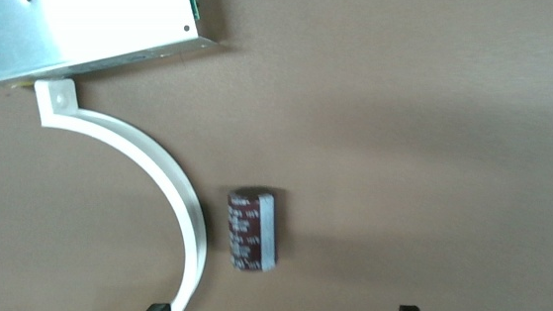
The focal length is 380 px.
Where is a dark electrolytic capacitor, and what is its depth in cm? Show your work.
Location: (251, 204)
Edge pixels: (230, 230), (274, 228)
Apparent size = √((274 - 230)² + (230 - 228)²) = 44 px
True size ≈ 2.6 cm
Distance = focal length × true size / apparent size = 380 × 2.6 / 44 = 22.5 cm
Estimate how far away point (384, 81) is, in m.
0.229
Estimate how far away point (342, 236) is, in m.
0.256
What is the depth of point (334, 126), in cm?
23.7
